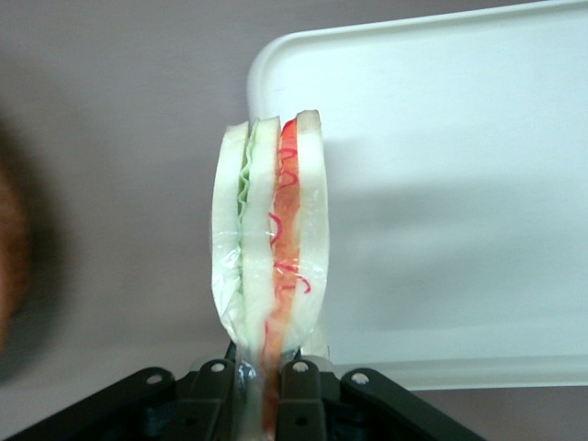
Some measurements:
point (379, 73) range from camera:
237 mm
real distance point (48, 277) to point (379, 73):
304 mm
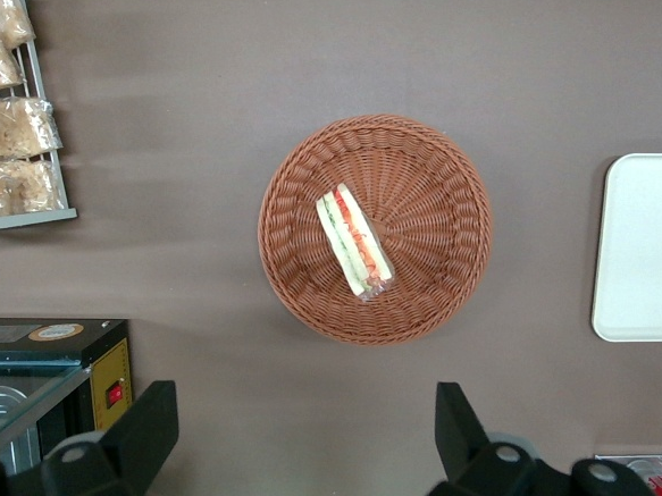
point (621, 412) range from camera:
648 mm
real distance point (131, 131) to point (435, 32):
422 mm
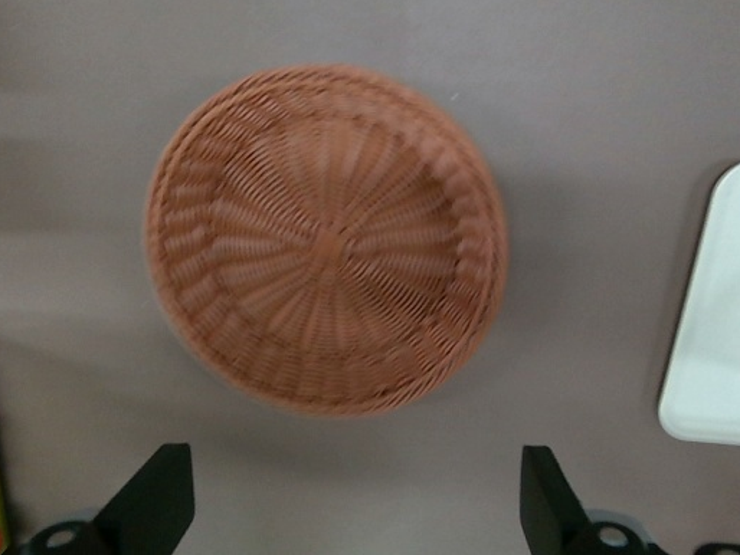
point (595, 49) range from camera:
429 mm
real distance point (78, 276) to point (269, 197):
211 mm
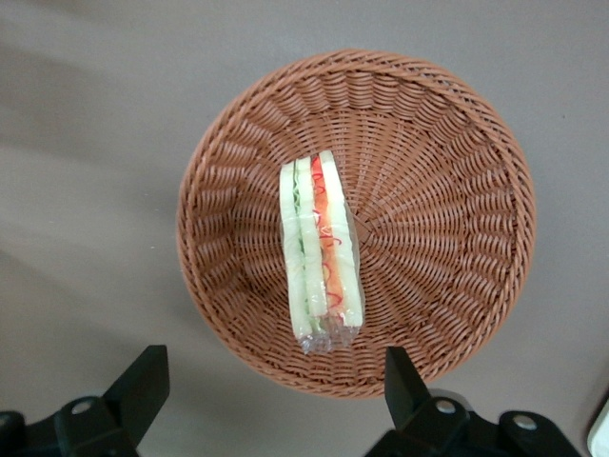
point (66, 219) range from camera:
366 mm
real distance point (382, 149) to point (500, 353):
246 mm
